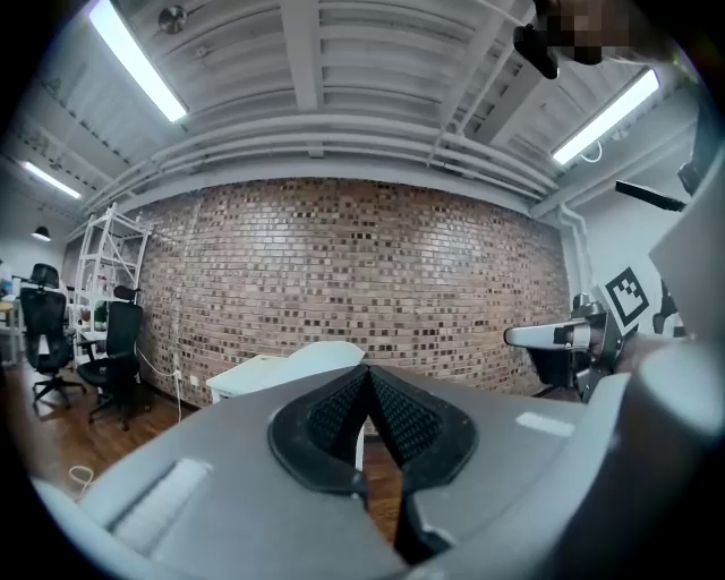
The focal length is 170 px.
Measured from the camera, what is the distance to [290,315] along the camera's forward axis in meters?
1.25

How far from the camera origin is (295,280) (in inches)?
50.86

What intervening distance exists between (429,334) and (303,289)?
1.09 meters

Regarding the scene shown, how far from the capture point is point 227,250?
4.150 ft

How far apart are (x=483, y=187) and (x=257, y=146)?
7.996 feet

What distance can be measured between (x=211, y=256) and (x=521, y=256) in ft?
10.59

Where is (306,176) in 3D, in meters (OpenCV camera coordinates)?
(-0.564, -1.044, 1.429)

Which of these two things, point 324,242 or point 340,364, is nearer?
point 340,364

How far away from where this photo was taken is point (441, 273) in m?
1.42

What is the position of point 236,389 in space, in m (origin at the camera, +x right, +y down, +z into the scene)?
(-0.607, 0.491, 0.616)

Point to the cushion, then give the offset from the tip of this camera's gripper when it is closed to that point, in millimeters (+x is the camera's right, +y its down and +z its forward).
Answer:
[322, 358], offset (-218, 307, 673)

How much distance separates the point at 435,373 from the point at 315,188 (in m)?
1.95

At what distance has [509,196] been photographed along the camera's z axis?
166.3 centimetres

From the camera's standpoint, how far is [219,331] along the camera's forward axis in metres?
1.17

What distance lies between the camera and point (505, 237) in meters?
1.56

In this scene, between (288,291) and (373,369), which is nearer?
(373,369)

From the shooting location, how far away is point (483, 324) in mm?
1390

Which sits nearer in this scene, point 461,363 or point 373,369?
point 373,369
